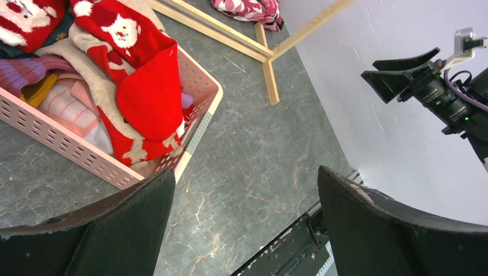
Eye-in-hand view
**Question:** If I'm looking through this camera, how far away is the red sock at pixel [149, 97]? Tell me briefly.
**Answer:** 27cm, roughly.

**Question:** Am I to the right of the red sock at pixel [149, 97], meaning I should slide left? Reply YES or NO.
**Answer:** YES.

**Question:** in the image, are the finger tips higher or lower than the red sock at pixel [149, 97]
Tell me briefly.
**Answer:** In the image, the finger tips appear lower than the red sock at pixel [149, 97].

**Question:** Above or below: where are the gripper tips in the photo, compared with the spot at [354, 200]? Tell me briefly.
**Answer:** The gripper tips appear above the spot at [354, 200] in the photo.

